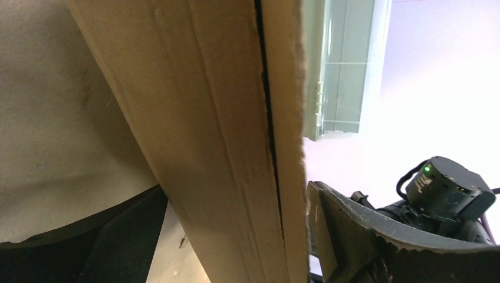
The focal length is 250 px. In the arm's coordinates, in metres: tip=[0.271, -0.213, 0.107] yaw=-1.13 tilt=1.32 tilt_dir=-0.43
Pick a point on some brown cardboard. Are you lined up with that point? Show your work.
Brown cardboard: at (186, 137)
Where the gripper would land if lowered straight down: (111, 169)
Offset right in the picture ~ -0.043 m (as if seen from straight overhead; perspective puts the point's pixel right of the landing spot)
Offset up in the picture ~ 0.033 m
Picture right, in the arm's axes = (cos(yaw), sin(yaw)) = (cos(-1.13), sin(-1.13)) = (0.427, -0.904)
Picture up, in the arm's axes = (-sin(yaw), cos(yaw)) = (0.904, 0.427)
Move = offset right * picture right + offset up * picture up = -0.043 * (0.427, -0.904) + 0.033 * (0.904, 0.427) = (0.011, 0.053) m
Goal = tip + move = (0.271, -0.213) + (0.011, 0.053) = (0.282, -0.160) m
Length of the move = sqrt(0.011**2 + 0.053**2) = 0.054 m
Lined up (within 0.02 m)? 0.054 >= 0.02, so no
